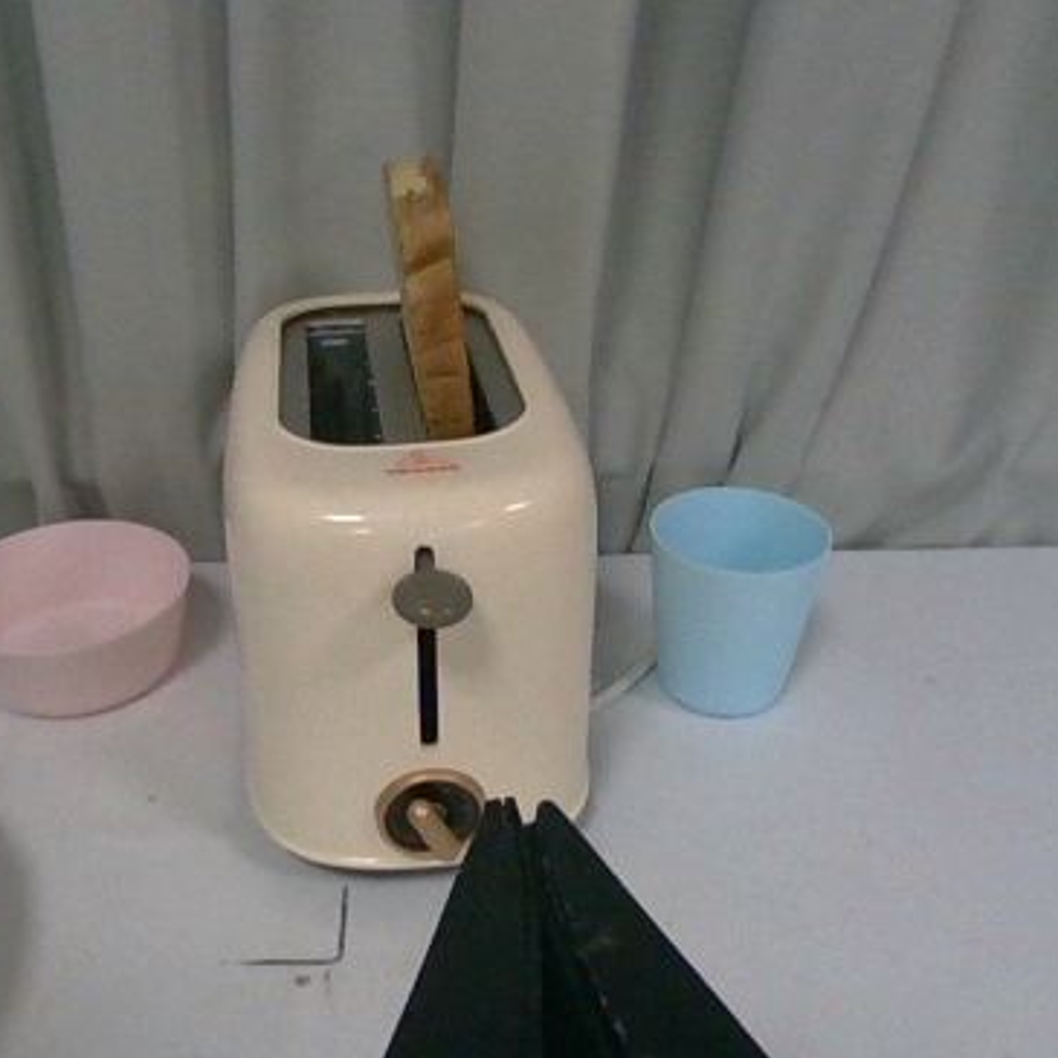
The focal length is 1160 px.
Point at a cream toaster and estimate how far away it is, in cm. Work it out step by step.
Pixel: (415, 572)
Opposite edges: (232, 589), (594, 569)
Size in pixels = sqrt((594 - 232)**2 + (589 - 569)**2) = 363 px
Real size ~ 12.1 cm
Distance from the camera = focal length * real size / size in pixels = 1160 * 12.1 / 363 = 38.7 cm
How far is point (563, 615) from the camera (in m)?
0.38
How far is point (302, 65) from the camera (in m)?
0.48
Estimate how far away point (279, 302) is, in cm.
53.4
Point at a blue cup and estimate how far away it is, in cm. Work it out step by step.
Pixel: (723, 636)
Opposite edges: (740, 488), (740, 714)
Size in pixels = 714 - 488 = 226 px
Real size ~ 10.3 cm
Distance from the camera = focal length * real size / size in pixels = 1160 * 10.3 / 226 = 52.9 cm
